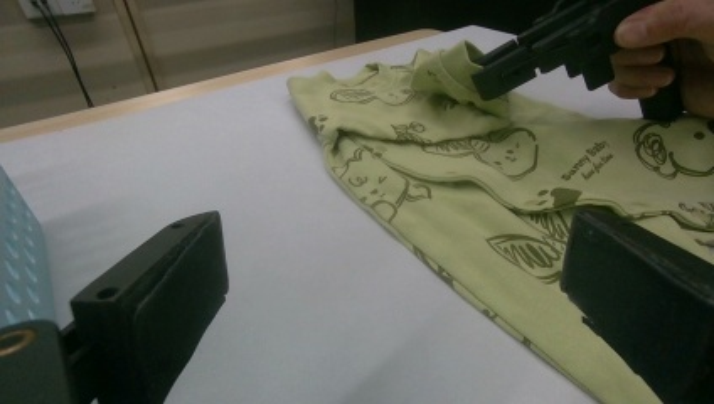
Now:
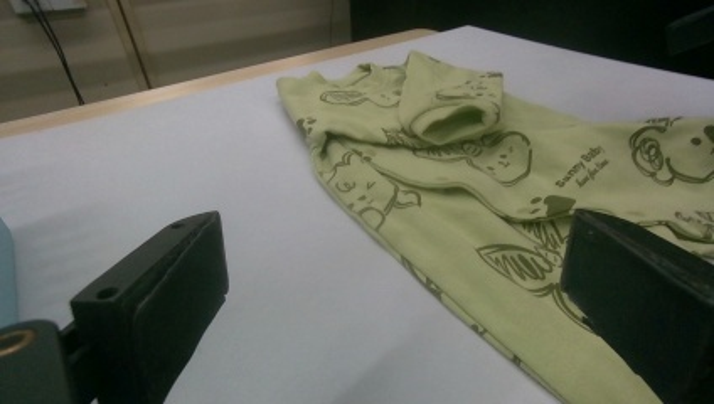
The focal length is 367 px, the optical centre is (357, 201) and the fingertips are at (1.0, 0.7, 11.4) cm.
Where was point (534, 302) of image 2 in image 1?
[543, 288]
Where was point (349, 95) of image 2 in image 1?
[358, 93]
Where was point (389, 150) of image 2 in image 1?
[399, 146]
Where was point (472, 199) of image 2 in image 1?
[481, 192]
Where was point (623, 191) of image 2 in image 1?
[628, 183]
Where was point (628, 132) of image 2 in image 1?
[632, 127]
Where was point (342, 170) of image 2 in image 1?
[354, 166]
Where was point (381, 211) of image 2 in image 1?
[393, 204]
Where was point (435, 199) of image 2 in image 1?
[445, 192]
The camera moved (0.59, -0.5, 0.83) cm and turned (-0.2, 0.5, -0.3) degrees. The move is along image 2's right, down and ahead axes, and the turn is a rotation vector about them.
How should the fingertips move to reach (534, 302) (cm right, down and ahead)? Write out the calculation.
In image 1: (543, 288)
Lens distortion: small
Without the rotation = (543, 288) rotated by (0.2, -0.5, 0.3) degrees = (538, 287)
Parallax in y = 287 − 302 = -15 px
Pixels from centre = 287 − 201 = 86 px
Depth = (focal length × move down − pixels from centre × move ahead) / parallax = (367 × (-0.5) − 86 × 0.83) / (-15) = (-183.5 − 71.38) / (-15) = -254.88 / (-15) = 17.0 cm
Right of the camera = (x − centre x) × depth / focal length = (534 − 357) × 17.0 / 367 = 8.2 cm
Down from the camera = (y − centre y) × depth / focal length = (302 − 201) × 17.0 / 367 = 4.7 cm
Offset = (right, down, depth) − fingertips = (8.2, 4.7, 17.0) − (1.0, 0.7, 11.4) = (7.2, 4.0, 5.6) cm
Between the fingers? no
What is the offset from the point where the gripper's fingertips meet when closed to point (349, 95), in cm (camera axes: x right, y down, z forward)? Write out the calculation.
In image 1: (358, 93)
Lens distortion: small
Without the rotation = (358, 93) rotated by (0.2, -0.5, 0.3) degrees = (355, 92)
Parallax in x = 355 − 349 = 6 px, too small to triangulate
Depth ≈ 34.8 cm
Right of the camera ≈ -0.8 cm
Down from the camera ≈ -10.2 cm
Offset = (right, down, depth) − fingertips = (-0.8, -10.2, 34.8) − (1.0, 0.7, 11.4) = (-1.8, -10.9, 23.4) cm
Between the fingers? no
